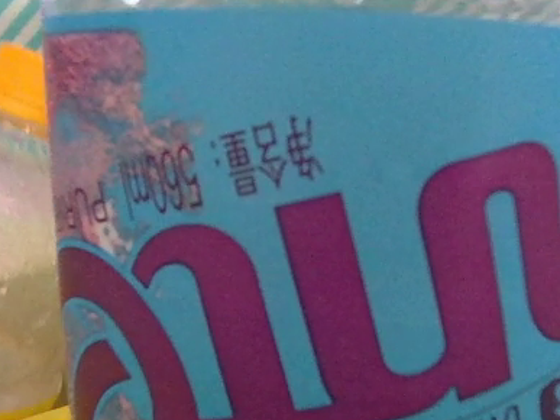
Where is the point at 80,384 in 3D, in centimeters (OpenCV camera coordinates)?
(-2.2, 1.9, 6.5)

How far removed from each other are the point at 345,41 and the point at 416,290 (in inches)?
0.90

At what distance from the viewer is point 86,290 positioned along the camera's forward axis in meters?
0.061

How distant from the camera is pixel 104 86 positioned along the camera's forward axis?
5.6 cm

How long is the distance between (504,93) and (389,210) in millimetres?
15

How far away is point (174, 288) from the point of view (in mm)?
55

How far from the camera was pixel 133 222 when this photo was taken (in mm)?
56

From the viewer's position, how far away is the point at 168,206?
5.4 cm

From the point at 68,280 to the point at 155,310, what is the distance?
13mm

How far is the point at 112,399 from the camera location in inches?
2.39

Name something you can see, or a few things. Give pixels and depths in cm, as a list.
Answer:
- blue-labelled bottle (349, 229): 5.0 cm

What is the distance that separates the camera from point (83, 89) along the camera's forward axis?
0.058 meters

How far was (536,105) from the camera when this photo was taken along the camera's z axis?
0.050m

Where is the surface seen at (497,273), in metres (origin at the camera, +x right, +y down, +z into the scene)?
(0.020, 0.006, 0.052)
